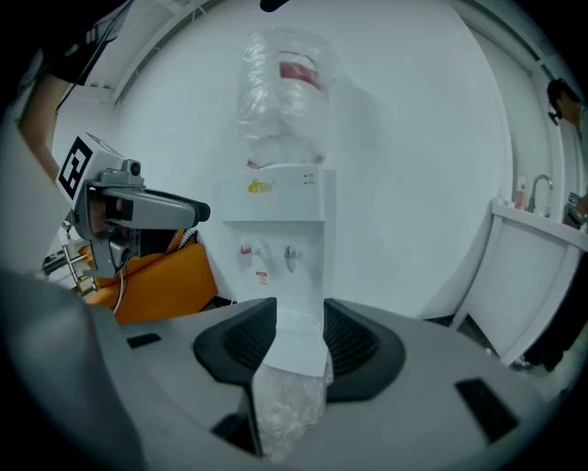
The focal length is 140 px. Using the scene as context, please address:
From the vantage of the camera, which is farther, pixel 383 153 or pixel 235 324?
pixel 383 153

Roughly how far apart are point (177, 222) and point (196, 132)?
833 mm

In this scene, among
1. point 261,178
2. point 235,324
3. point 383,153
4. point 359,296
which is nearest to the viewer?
point 235,324

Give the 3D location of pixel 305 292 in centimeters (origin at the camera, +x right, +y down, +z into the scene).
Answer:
(2.3, 16.2, 35.3)

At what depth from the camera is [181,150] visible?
619mm

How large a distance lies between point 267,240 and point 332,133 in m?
0.465

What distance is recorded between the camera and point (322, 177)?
0.756 feet

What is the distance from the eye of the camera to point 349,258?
0.579 m

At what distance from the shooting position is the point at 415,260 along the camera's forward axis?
49.7 centimetres

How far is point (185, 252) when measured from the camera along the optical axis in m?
0.655

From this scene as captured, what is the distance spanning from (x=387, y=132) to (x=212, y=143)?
77.9 centimetres

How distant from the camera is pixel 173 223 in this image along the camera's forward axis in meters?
0.109

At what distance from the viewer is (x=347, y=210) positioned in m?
0.526

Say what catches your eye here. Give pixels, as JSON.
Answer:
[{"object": "plastic-wrapped bottle", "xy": [284, 92]}]

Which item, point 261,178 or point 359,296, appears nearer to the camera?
point 261,178

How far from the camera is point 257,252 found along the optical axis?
35.8 cm

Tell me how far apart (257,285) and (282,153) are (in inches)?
14.54

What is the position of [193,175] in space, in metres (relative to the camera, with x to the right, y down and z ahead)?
(-0.584, -0.323, 0.643)
